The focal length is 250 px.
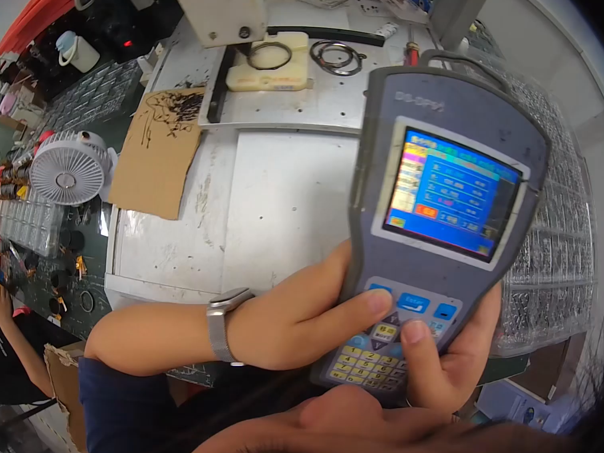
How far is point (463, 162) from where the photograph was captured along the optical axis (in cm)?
9.7

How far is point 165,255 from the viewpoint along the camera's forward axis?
0.23 metres

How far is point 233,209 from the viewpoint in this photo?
216 mm

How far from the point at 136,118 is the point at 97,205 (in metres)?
0.25

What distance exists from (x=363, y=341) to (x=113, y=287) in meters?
0.28

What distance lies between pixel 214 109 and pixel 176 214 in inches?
4.50

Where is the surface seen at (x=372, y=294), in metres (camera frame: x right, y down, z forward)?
(0.039, 0.036, 0.129)

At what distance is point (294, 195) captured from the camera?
218 mm

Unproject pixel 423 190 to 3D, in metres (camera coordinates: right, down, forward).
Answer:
(0.060, -0.018, 0.109)

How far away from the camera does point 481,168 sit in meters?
0.09

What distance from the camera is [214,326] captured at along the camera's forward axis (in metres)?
0.15

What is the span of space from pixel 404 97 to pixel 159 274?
262 millimetres

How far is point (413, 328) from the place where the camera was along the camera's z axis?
5.00 inches

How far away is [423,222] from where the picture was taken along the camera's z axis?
0.373 ft

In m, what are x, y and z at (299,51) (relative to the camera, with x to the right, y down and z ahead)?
(0.003, -0.184, 0.211)

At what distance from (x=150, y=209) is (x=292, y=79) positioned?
0.20 metres

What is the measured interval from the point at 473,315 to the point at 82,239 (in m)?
0.64

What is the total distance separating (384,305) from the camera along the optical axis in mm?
126
